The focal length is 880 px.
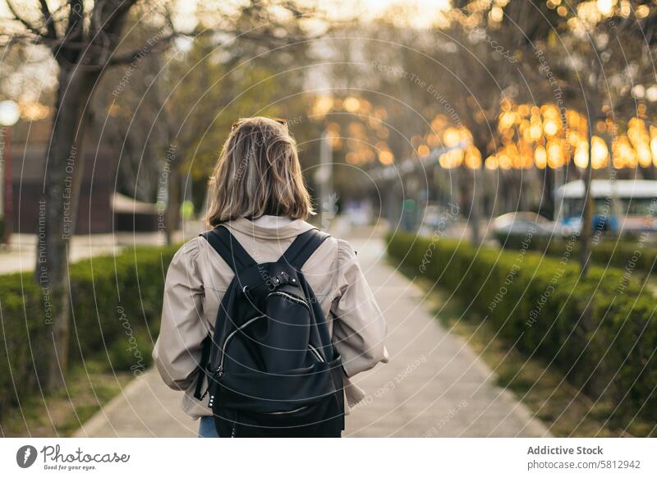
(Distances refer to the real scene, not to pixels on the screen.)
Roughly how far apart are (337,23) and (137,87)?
971 centimetres

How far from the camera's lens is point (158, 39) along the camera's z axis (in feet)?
24.5

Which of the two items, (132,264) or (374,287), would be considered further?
(374,287)

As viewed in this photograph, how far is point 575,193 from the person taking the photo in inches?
1903

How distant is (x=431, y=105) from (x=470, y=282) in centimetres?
1135

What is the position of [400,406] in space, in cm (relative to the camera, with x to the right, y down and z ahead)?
(67, 157, 819)

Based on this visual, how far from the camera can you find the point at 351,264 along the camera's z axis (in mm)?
3229

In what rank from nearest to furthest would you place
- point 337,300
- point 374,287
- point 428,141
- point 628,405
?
point 337,300 → point 628,405 → point 374,287 → point 428,141

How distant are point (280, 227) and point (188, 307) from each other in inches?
18.0

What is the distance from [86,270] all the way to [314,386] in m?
7.15

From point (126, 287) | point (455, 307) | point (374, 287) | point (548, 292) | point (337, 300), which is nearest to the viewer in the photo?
point (337, 300)

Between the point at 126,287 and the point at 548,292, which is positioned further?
the point at 126,287

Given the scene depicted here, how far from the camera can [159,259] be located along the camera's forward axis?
13.7m

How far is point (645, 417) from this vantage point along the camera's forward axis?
6.44 m

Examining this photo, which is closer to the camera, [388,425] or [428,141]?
[388,425]

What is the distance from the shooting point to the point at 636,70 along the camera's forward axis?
1125cm

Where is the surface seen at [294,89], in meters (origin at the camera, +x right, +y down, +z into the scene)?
(-0.99, -4.35, 25.45)

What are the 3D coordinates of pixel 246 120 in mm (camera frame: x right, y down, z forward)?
(-312, -454, 3352)

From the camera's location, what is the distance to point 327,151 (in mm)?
39188

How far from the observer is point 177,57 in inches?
695

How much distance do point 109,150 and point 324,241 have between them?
38.1m

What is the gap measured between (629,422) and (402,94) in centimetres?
2209

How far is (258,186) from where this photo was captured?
3.26 meters
